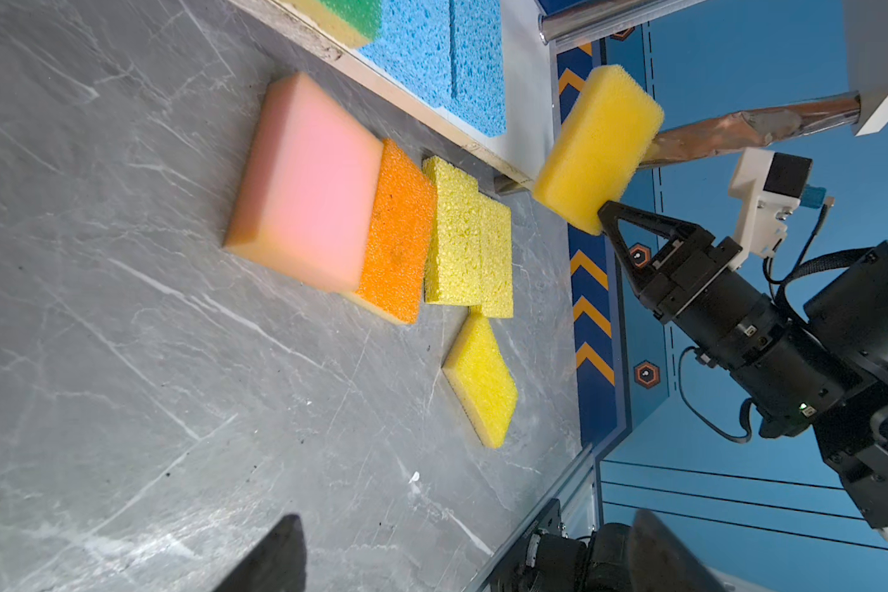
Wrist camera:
Is the pink sponge at column 301, row 220 to your left, gripper-wise? Answer in JSON.
Answer: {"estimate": true}
How much lateral travel brings the tool tip in line with the bright yellow sponge at column 453, row 265, in cm? Answer in JSON. Positive means right.
Answer: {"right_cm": -1.0}
The orange sponge at column 406, row 196, relative to the gripper: left side or right side? Answer in JSON.
Answer: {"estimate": "left"}
need the TCP aimed at the pink sponge at column 301, row 220, camera frame up or down? Answer in JSON.
Answer: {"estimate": "up"}
I want to know how far the bright yellow sponge at column 453, row 265 is from the camera. Use cm. Answer in JSON.
Answer: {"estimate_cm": 38.8}
Given the gripper's current pointing direction, how far ahead of the fingertips is the orange sponge at column 406, row 196, in cm? Answer in JSON.
Answer: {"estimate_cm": 26.3}
Vertically, in the gripper's view, how far is the orange sponge at column 406, row 196 from the jaws' center line, in cm? Answer in JSON. Count up as positive.
Answer: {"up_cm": 0.4}
